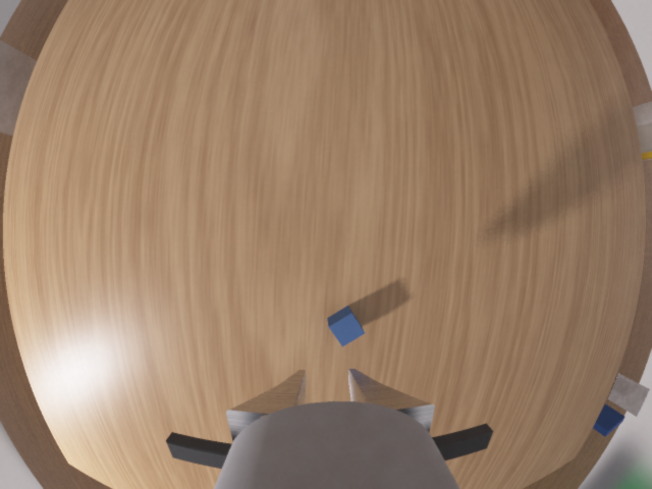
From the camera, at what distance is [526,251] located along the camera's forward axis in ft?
0.60

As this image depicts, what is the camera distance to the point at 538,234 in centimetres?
18.4

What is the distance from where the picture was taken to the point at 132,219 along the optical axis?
0.17m

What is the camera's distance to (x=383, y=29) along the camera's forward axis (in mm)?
165

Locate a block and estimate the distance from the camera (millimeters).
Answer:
(344, 326), 162 millimeters

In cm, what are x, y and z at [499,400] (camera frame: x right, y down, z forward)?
(17.3, 15.6, 19.4)

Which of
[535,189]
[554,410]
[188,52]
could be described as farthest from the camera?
[554,410]

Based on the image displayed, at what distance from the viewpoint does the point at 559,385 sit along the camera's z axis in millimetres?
201

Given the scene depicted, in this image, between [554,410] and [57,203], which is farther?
[554,410]

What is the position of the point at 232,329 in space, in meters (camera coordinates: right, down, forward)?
(-0.066, 0.061, 0.175)

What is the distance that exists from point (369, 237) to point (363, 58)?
137 mm

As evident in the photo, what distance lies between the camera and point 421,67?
0.555 ft

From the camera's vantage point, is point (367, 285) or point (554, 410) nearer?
point (367, 285)

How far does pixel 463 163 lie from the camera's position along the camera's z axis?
17.6cm

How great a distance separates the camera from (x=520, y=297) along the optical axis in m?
0.19

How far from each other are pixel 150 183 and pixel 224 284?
0.312ft

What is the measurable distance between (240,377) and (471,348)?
18.5 centimetres

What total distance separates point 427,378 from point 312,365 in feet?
0.31
